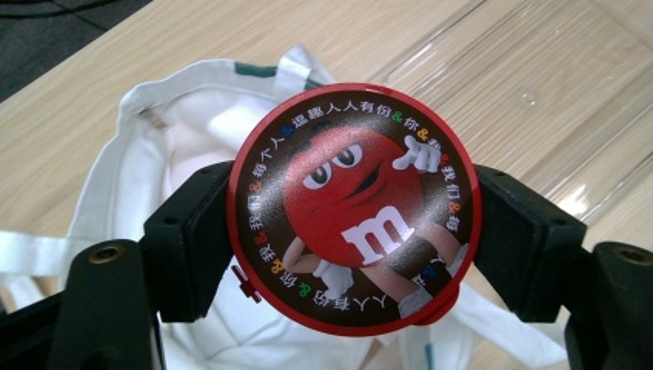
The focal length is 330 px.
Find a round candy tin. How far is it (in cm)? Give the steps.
Pixel: (354, 193)
Edge pixels: (228, 209), (479, 209)
Span in the image = 479 - 228 = 251 px
Real span ~ 5.8 cm
Distance from the camera = focal length * real span / span in the image = 330 * 5.8 / 251 = 7.6 cm
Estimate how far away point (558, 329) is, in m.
0.23
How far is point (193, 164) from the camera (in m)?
0.28
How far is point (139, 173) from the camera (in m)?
0.26
